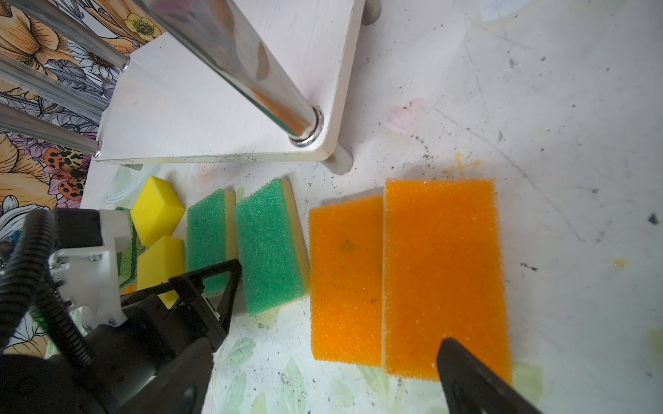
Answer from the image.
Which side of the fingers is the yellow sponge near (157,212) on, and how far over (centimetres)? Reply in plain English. Seen from the wrist camera, the yellow sponge near (157,212) is offset from the fingertips by 23.5 centimetres left.
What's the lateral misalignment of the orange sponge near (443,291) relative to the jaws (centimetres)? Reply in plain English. The lateral shift required before the jaws line up with the orange sponge near (443,291) is 7.2 centimetres right.
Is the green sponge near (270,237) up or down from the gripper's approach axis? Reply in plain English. For pointing at the green sponge near (270,237), the required vertical shift in the gripper frame is down.
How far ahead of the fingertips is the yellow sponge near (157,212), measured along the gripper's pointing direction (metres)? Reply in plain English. The approach depth from the fingertips to the yellow sponge near (157,212) is about 0.240 metres.
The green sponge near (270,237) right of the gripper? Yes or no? no
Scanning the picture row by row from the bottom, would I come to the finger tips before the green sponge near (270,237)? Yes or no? Yes.
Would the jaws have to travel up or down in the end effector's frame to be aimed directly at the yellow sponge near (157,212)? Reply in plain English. In gripper coordinates, pointing straight at the yellow sponge near (157,212) requires the gripper to move down.
